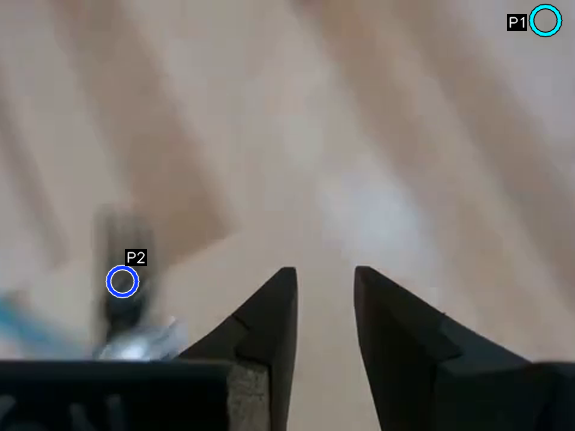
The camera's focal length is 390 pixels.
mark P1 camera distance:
21.7cm
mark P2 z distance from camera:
20.5cm
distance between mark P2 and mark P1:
27.5cm
